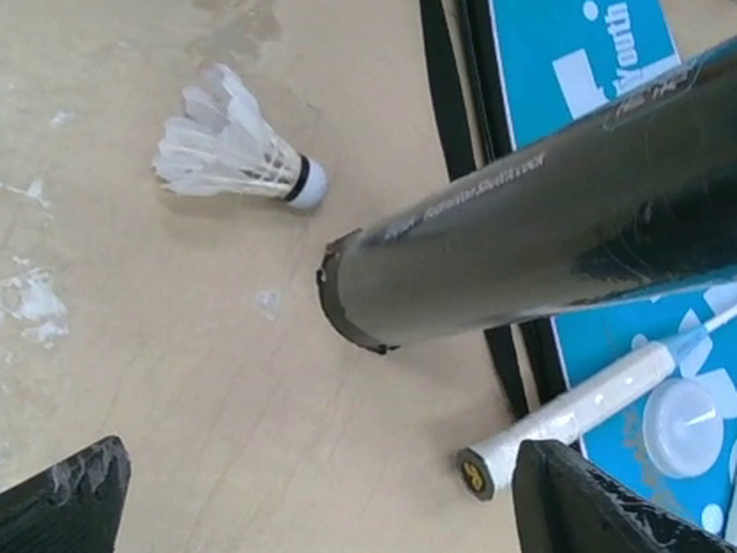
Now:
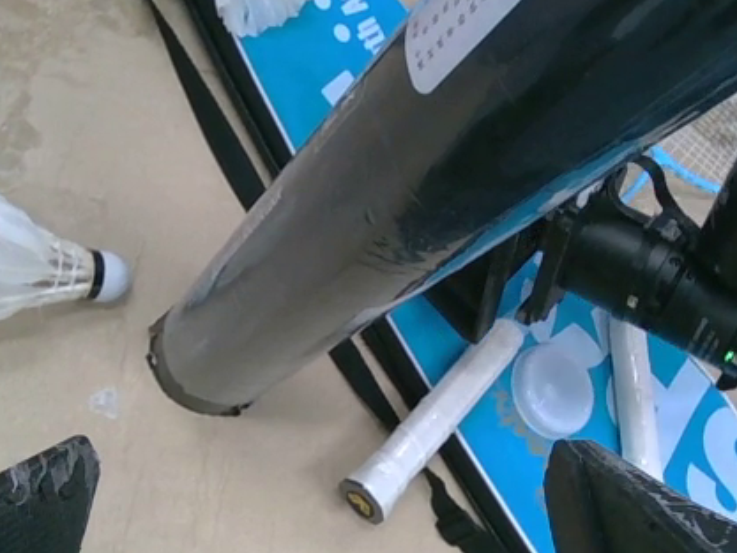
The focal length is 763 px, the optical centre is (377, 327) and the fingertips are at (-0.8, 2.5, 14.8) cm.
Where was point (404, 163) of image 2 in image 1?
[711, 170]
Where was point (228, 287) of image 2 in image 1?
[423, 237]
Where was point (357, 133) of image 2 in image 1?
[669, 124]
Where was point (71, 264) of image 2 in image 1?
[281, 163]
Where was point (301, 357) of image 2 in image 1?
[465, 325]
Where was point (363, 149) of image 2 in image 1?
[671, 141]
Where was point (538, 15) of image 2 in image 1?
out of view
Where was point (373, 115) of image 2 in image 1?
[697, 112]
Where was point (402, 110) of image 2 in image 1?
[731, 116]
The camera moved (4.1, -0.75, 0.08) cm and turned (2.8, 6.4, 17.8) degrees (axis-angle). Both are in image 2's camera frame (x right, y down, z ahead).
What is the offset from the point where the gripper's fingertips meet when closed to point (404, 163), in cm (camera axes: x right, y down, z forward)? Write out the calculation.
In image 1: (711, 170)
Lens distortion: small
Corrected for the turn = (711, 170) rotated by (-2.8, -6.4, -17.8) degrees = (558, 136)
Parallax in x = 558 - 404 = 154 px
Pixels from centre = 558 - 377 = 181 px
Depth = (focal length · move right - pixels from centre · move ahead) / parallax = (763 · 4.1 - 181 · 0.08) / 154 = (3128.3 - 14.48) / 154 = 3113.82 / 154 = 20.2 cm
Right of the camera = (x - centre x) · depth / focal length = (404 - 377) · 20.2 / 763 = 0.7 cm
Down from the camera = (y - centre y) · depth / focal length = (163 - 327) · 20.2 / 763 = -4.3 cm
Offset = (right, down, depth) - fingertips = (0.7, -4.3, 20.2) - (-0.8, 2.5, 14.8) = (1.5, -6.8, 5.4) cm
Between the fingers? no
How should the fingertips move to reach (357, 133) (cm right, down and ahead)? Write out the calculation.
In image 1: (669, 124)
Lens distortion: small
Corrected for the turn = (669, 124) rotated by (-2.8, -6.4, -17.8) degrees = (507, 106)
Parallax in x = 507 - 357 = 150 px
Pixels from centre = 507 - 377 = 130 px
Depth = (focal length · move right - pixels from centre · move ahead) / parallax = (763 · 4.1 - 130 · 0.08) / 150 = (3128.3 - 10.4) / 150 = 3117.9 / 150 = 20.8 cm
Right of the camera = (x - centre x) · depth / focal length = (357 - 377) · 20.8 / 763 = -0.5 cm
Down from the camera = (y - centre y) · depth / focal length = (133 - 327) · 20.8 / 763 = -5.3 cm
Offset = (right, down, depth) - fingertips = (-0.5, -5.3, 20.8) - (-0.8, 2.5, 14.8) = (0.3, -7.8, 6.0) cm
Between the fingers? no
